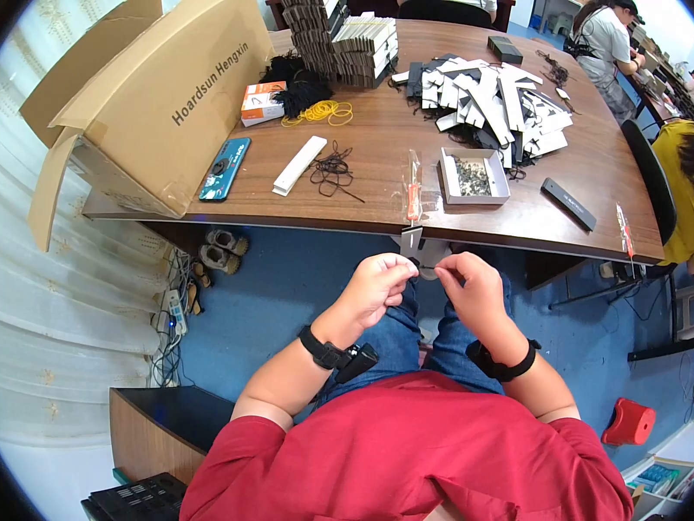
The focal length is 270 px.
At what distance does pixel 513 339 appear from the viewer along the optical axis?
28.8 centimetres

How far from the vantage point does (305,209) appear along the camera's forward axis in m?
0.430

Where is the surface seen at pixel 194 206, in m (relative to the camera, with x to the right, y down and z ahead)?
(-0.321, -0.110, 0.489)

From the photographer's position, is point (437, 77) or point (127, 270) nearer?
point (437, 77)

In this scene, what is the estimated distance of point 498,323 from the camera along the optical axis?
0.289 meters

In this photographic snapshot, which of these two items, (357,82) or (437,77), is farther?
(357,82)

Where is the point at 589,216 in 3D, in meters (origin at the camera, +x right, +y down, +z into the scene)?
(0.448, -0.077, 0.339)

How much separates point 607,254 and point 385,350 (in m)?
0.495

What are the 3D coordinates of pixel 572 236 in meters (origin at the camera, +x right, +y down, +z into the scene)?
(0.393, -0.038, 0.344)

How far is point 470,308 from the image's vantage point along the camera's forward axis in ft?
0.974

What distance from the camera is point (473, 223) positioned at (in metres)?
0.387

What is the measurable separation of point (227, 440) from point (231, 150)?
1.737ft

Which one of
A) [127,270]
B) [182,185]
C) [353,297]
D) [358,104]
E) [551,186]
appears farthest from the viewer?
[127,270]

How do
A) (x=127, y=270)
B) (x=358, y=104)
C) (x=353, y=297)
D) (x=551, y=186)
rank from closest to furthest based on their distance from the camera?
1. (x=353, y=297)
2. (x=551, y=186)
3. (x=358, y=104)
4. (x=127, y=270)

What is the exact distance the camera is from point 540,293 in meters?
1.015

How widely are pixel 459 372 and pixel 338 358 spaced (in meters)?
0.272

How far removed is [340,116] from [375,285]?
0.375 m

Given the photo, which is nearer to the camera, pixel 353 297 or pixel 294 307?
pixel 353 297

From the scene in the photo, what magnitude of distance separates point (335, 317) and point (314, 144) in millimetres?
321

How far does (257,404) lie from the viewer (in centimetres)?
31.1

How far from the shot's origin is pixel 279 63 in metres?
0.541

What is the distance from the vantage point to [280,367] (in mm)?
335

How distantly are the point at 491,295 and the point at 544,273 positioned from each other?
3.329 feet
